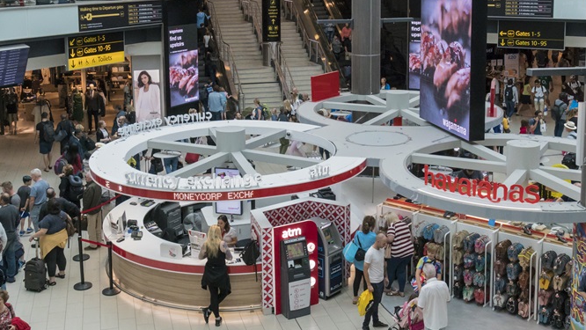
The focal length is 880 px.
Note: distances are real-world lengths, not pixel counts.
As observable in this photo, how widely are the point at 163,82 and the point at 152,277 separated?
11784mm

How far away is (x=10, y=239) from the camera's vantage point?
41.3ft

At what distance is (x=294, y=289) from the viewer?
1120cm

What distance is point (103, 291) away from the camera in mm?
12288

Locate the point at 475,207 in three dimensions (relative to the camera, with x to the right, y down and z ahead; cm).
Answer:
(223, 52, 1065)

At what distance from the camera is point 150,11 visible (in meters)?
21.8

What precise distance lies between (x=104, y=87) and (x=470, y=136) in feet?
57.7

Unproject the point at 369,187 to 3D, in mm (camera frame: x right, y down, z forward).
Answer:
(1532, 442, 17615)

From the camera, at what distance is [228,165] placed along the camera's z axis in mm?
15116

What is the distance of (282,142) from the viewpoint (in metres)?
18.5

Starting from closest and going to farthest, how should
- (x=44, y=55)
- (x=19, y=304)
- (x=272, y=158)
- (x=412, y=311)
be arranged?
(x=412, y=311) < (x=19, y=304) < (x=272, y=158) < (x=44, y=55)

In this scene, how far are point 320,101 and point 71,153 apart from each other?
18.1 ft

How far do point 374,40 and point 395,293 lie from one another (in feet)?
31.2

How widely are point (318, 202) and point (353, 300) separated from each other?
1.45 metres

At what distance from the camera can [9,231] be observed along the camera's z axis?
40.9 ft

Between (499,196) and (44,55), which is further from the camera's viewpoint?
(44,55)

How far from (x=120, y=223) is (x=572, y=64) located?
20893 millimetres

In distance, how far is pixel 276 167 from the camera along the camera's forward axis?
19.7m

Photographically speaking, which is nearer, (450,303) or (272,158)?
(450,303)

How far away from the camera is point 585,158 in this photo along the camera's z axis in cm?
973

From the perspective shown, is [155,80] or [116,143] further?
[155,80]

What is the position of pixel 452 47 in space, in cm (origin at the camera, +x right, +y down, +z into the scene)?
(259, -190, 1413)

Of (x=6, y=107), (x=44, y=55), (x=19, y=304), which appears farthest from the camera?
(x=6, y=107)
